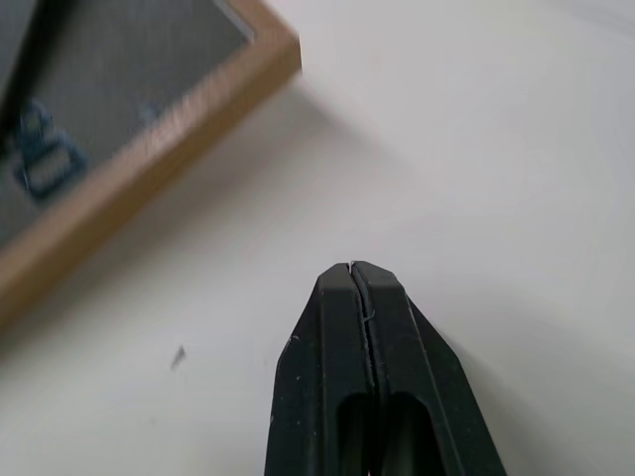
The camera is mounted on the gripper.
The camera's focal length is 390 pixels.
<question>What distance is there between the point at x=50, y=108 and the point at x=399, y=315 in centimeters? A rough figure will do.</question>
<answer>12 cm</answer>
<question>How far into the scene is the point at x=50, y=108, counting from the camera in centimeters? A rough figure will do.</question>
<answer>12 cm</answer>
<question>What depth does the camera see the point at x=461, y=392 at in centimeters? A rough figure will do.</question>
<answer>6 cm</answer>
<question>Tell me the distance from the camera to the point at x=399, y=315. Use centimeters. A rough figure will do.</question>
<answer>7 cm</answer>
